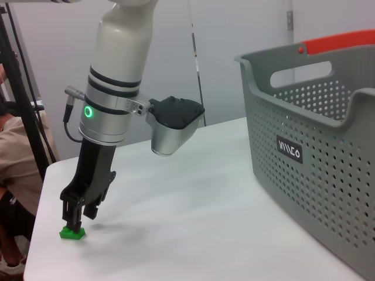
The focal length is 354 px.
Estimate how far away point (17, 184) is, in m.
1.347
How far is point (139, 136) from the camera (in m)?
0.964
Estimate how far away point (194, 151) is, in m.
0.731
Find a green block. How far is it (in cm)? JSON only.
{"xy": [71, 234], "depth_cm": 49.6}
